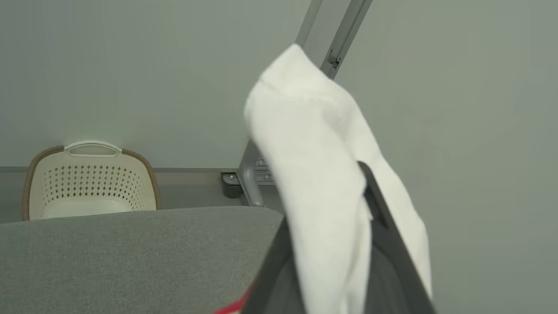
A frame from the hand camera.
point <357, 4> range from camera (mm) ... 870
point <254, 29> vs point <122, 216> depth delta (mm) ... 309
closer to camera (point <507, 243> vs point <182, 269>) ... point <182, 269>
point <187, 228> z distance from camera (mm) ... 540
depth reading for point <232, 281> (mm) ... 485
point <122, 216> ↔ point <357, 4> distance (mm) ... 694
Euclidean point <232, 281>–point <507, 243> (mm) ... 430
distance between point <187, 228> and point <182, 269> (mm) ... 74
